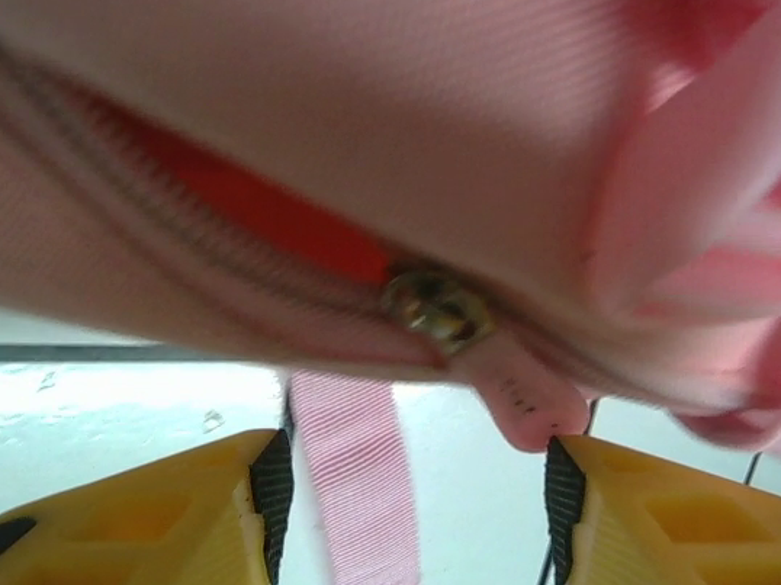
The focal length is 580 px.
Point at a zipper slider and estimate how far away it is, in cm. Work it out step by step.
Position in the image: (439, 305)
Edge pixels: (422, 333), (456, 282)
Size in the image = sqrt((456 - 422)^2 + (333 - 282)^2) = 61 px
True size ≈ 1.0 cm
Distance from the camera = focal length * true size / size in the image = 580 * 1.0 / 61 = 9.5 cm
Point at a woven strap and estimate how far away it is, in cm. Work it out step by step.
Position in the image: (362, 481)
Edge pixels: (315, 494), (408, 473)
Size in the image = sqrt((408 - 315)^2 + (494 - 473)^2) = 95 px
True size ≈ 2.7 cm
Distance from the camera = focal length * true size / size in the image = 580 * 2.7 / 95 = 16.5 cm
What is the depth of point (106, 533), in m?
0.066
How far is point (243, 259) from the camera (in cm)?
9.3
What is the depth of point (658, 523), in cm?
6.8
